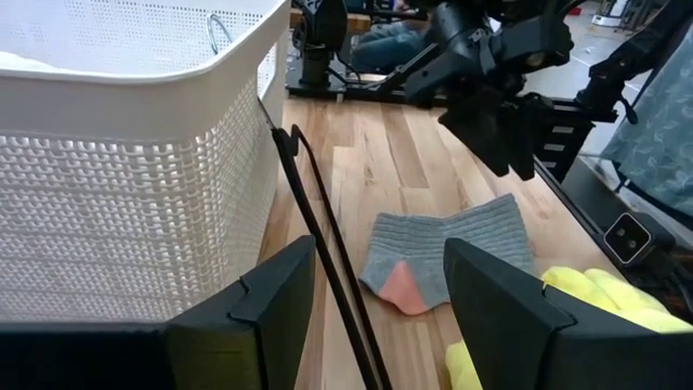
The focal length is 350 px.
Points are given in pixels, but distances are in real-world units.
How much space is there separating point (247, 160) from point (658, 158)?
9.243 feet

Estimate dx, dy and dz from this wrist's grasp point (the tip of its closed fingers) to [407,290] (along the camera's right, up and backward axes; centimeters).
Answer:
(4.5, -6.8, -22.1)

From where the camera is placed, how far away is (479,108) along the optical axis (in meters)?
0.323

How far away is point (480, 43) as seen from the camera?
337mm

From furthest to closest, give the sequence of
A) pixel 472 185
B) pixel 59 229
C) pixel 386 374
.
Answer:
pixel 472 185 → pixel 386 374 → pixel 59 229

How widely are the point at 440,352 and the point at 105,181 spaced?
0.847 ft

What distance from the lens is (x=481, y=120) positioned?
12.80 inches

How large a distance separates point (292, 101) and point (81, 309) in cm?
56.7

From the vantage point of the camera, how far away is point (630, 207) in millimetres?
2318

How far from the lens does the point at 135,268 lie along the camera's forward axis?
0.557 feet

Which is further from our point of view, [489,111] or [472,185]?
[472,185]

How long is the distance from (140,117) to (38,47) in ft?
1.219

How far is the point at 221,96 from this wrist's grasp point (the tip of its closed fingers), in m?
0.095

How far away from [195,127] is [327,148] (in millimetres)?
420

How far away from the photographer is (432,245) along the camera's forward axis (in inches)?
13.64

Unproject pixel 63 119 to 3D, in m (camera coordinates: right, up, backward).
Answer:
(-0.097, 0.027, -0.118)

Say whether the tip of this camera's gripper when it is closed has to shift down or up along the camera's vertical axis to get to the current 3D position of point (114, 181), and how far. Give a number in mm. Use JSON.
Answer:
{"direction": "up", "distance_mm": 26}

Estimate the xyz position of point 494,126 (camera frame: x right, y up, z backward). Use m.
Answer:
(0.133, 0.066, -0.320)

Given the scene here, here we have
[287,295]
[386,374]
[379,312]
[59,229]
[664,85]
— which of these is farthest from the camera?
[664,85]

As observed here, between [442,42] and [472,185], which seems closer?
[442,42]

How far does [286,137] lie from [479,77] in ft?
0.589

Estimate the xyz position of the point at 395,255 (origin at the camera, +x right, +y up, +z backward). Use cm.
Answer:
(4.7, -5.6, -34.9)

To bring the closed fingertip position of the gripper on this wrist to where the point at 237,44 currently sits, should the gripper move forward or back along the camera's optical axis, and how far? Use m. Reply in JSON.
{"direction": "forward", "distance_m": 0.047}

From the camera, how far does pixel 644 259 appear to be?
1.164ft

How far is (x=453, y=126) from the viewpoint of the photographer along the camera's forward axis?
34.2 centimetres

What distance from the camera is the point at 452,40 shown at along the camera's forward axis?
358 millimetres

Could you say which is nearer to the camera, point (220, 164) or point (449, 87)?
point (220, 164)
